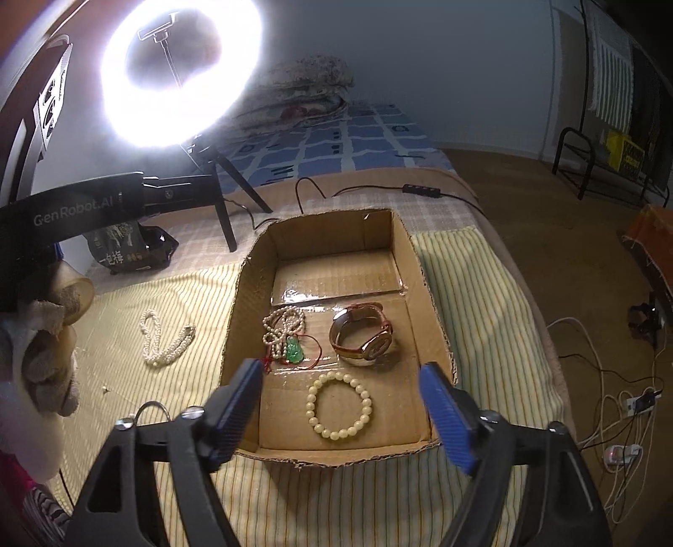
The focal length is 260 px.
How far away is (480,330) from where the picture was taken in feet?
0.79

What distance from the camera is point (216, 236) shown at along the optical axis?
1.431 feet

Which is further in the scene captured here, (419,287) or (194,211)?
(194,211)

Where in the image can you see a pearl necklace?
(281,326)

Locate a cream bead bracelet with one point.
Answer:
(340,406)

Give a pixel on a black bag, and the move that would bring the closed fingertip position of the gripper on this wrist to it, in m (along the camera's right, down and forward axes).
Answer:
[126,248], offset (-0.410, -0.122, 0.242)

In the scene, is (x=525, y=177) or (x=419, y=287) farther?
(x=525, y=177)

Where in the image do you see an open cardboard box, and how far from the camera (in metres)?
[409,270], 0.264 metres

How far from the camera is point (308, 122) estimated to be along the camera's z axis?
92.5 centimetres

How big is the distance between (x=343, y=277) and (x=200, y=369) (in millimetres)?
205

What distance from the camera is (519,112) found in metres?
1.09

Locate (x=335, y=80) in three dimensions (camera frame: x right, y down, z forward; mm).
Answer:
(-14, -828, 764)

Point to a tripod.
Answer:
(219, 201)

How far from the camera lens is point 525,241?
801 mm

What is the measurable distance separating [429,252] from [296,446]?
274 millimetres

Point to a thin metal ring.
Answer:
(152, 407)

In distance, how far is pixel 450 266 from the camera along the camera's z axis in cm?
30.0

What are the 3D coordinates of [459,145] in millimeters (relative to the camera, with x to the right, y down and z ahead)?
(805, -976, 1381)

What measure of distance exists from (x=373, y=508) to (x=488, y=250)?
12.93 inches

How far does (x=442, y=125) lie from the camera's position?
4.247 feet

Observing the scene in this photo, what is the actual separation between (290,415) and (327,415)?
1.34 inches

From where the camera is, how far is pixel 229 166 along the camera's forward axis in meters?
0.37

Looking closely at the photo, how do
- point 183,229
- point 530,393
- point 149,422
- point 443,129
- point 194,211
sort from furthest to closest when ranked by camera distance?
point 443,129 > point 194,211 > point 183,229 > point 149,422 > point 530,393
